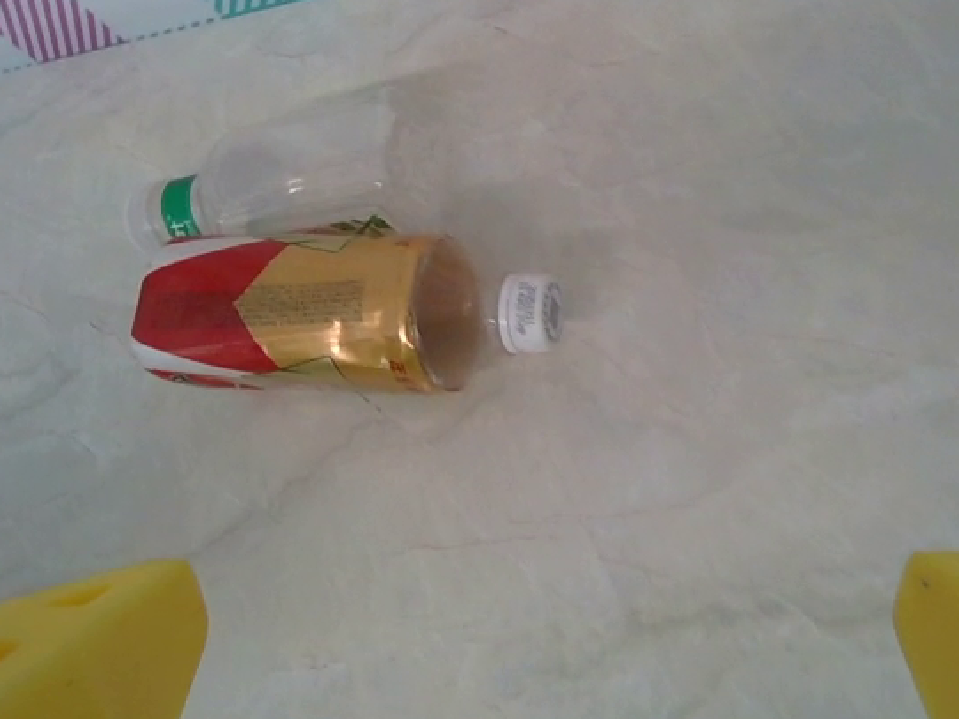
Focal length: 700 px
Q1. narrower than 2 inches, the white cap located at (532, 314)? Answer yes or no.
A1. yes

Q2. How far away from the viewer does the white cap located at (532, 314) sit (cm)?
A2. 25.6 centimeters

